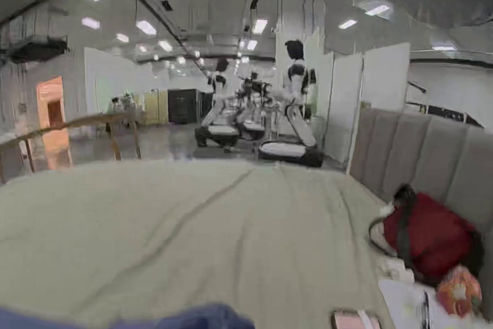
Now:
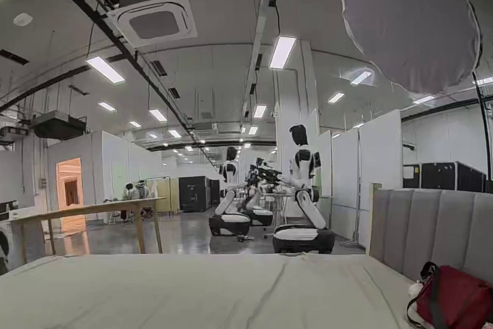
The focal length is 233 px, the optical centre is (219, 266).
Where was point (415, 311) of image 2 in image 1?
[380, 233]
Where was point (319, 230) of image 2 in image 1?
[307, 148]
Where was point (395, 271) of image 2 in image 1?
[370, 192]
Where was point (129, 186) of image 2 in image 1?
[114, 100]
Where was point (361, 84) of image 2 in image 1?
[377, 16]
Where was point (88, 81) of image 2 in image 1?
[67, 0]
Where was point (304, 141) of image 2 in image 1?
[299, 57]
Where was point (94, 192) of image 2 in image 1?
[77, 108]
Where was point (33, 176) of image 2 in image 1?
[12, 102]
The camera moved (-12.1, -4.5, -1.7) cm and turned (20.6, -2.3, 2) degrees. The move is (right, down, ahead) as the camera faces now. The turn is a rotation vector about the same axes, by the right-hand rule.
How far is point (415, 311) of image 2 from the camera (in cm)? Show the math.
Same point in image 1: (380, 233)
Lens distortion: too large to triangulate
Depth ≈ 50.1 cm
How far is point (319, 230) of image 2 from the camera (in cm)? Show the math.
Same point in image 1: (307, 148)
Lens distortion: too large to triangulate
Depth ≈ 246.8 cm
